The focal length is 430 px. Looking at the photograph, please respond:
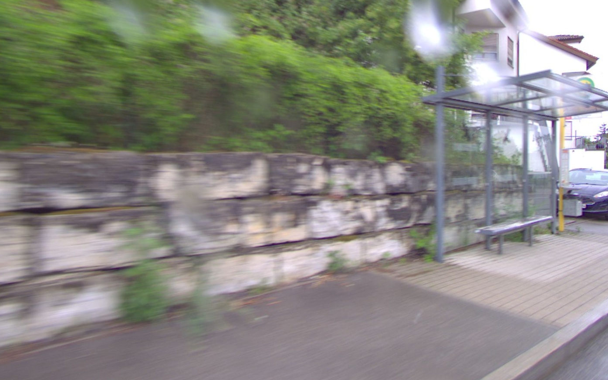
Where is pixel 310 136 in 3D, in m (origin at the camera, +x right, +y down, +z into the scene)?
(0.10, -0.70, 5.86)

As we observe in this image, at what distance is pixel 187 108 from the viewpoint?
505 centimetres

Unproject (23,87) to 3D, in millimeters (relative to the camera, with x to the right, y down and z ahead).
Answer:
(-2365, -834, 3671)

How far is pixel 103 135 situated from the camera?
14.2 feet

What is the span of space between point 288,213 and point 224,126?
4.39 feet

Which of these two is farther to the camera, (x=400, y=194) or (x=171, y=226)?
(x=400, y=194)

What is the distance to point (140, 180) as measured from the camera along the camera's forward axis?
402 cm

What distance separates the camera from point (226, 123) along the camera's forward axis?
531 cm

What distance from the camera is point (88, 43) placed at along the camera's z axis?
4.11 metres

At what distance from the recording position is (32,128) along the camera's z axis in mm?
3770

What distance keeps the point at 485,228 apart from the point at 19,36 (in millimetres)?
6022

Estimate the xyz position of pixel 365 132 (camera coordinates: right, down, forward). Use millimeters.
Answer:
(969, -866, 6743)

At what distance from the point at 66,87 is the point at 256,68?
1.99 meters

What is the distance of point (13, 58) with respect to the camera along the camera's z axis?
3.60m

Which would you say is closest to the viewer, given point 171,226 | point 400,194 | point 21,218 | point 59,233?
point 21,218

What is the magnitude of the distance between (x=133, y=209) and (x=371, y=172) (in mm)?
3341

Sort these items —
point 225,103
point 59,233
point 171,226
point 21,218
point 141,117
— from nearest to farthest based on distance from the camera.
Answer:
point 21,218, point 59,233, point 171,226, point 141,117, point 225,103

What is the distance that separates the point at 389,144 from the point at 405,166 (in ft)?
2.86

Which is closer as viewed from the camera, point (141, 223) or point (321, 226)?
point (141, 223)

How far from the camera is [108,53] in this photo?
4012 mm

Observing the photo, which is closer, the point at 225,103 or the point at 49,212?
the point at 49,212

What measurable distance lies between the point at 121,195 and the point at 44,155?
2.27 ft

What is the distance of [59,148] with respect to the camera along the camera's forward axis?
416cm
